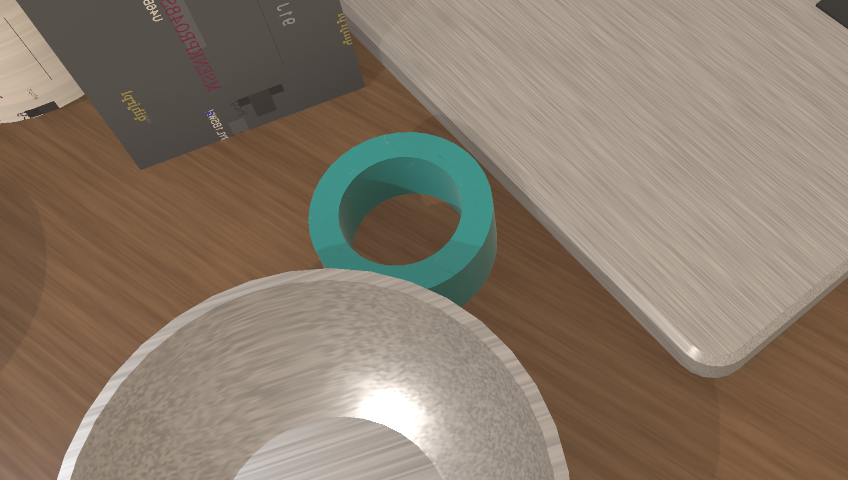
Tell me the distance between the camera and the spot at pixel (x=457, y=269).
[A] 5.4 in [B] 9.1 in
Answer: B
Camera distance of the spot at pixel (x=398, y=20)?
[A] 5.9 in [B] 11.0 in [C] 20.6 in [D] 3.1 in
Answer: B
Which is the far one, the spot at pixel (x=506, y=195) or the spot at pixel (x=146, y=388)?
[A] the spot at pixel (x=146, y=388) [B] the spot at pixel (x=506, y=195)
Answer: B
